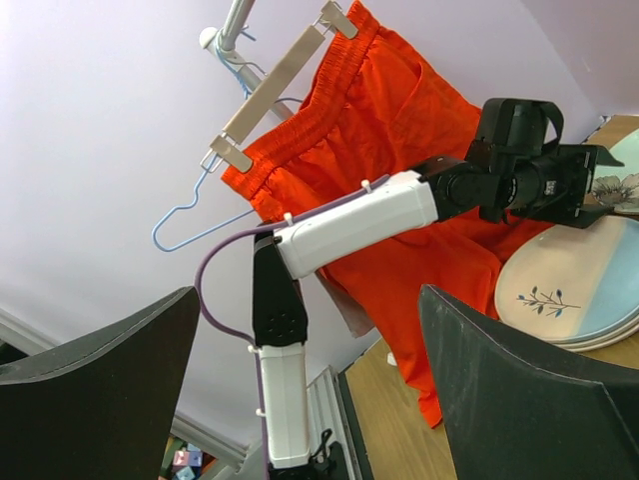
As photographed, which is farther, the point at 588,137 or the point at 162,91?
the point at 588,137

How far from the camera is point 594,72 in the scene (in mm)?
671

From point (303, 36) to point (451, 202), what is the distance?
0.293 m

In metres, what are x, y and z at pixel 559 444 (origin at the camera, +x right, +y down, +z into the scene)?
(0.038, 0.032, 0.062)

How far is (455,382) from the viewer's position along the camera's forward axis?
0.108 m

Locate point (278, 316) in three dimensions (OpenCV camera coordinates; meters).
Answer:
(-0.050, 0.083, 0.440)

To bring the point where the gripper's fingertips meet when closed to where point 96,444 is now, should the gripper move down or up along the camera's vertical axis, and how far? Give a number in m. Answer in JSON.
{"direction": "down", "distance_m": 0.023}

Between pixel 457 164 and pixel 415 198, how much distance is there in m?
0.058

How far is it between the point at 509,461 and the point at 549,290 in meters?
0.525

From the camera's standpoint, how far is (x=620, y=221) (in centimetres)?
51.5

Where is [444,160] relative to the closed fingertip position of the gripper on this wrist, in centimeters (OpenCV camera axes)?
(14.7, -11.4, 30.2)

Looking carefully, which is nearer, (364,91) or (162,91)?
(364,91)

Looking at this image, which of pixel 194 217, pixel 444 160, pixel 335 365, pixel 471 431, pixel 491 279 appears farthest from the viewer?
pixel 335 365

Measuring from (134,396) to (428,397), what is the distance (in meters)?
0.552

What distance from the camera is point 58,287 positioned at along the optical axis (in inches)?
28.40

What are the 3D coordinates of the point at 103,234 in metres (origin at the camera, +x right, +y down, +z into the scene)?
(-0.394, -0.014, 0.700)

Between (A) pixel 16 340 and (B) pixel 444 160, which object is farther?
(A) pixel 16 340

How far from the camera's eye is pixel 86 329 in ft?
2.480

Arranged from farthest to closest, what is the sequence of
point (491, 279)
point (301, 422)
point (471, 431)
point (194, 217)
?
1. point (194, 217)
2. point (491, 279)
3. point (301, 422)
4. point (471, 431)

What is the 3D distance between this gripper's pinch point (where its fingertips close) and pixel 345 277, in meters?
0.396

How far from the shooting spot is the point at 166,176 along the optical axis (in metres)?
0.680

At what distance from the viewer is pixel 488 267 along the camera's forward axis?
61.6cm

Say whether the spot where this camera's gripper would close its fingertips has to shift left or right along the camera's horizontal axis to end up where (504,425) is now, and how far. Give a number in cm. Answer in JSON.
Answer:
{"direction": "right", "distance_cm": 4.3}

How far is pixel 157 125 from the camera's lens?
2.133 ft

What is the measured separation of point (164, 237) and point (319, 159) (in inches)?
13.92

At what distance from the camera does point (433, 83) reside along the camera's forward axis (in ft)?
1.843

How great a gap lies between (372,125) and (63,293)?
0.638 m
